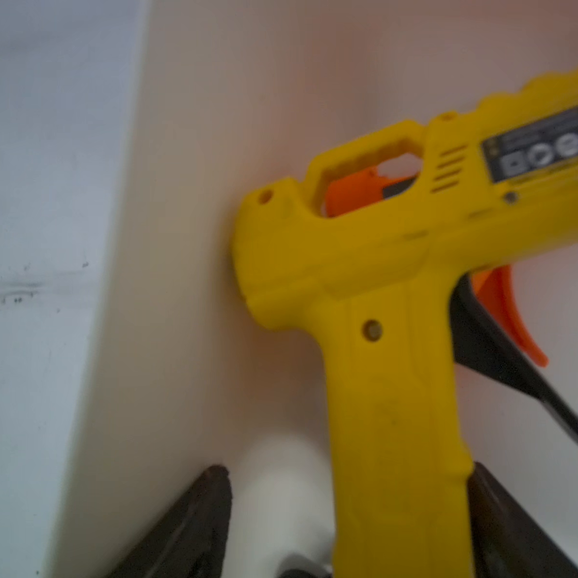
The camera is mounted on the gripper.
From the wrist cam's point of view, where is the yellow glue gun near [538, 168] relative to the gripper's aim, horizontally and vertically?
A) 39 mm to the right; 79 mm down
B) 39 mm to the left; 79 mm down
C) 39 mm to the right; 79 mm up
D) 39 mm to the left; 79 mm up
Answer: C
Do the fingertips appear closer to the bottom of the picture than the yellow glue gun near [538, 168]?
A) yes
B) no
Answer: A
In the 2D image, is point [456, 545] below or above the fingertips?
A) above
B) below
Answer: B
